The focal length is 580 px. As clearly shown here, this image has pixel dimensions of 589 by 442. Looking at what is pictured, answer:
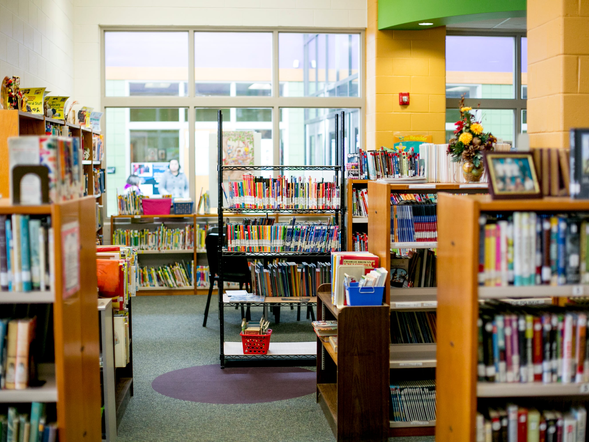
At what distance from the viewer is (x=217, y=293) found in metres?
7.32

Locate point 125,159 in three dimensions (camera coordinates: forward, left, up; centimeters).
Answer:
(768, 223, 82)

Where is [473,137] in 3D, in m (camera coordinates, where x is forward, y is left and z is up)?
(3.30, -1.01, 0.47)

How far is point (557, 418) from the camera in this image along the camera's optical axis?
90.5 inches

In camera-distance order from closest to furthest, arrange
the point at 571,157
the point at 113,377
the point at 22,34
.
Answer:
1. the point at 571,157
2. the point at 113,377
3. the point at 22,34

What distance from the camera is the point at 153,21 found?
7.44m

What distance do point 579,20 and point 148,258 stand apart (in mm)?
5902

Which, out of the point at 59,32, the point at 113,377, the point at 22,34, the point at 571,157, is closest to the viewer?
the point at 571,157

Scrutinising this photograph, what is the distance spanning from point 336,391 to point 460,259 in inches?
71.6

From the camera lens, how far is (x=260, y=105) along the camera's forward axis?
25.3 ft

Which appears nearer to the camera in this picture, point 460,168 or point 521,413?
point 521,413

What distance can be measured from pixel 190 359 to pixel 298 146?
12.7 feet

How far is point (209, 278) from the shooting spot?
640 centimetres

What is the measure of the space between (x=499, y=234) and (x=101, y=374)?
2.45 meters

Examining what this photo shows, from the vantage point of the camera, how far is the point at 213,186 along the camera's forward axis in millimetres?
7783

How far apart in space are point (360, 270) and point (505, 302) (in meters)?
1.09

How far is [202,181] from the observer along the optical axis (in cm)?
781

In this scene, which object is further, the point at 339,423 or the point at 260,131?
the point at 260,131

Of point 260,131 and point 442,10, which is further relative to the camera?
point 260,131

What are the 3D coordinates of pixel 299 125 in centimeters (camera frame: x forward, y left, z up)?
(786, -7, 129)

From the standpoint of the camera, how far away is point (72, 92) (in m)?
7.33

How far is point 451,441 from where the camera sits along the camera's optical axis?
2.37 meters

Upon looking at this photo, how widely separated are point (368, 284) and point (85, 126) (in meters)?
4.18
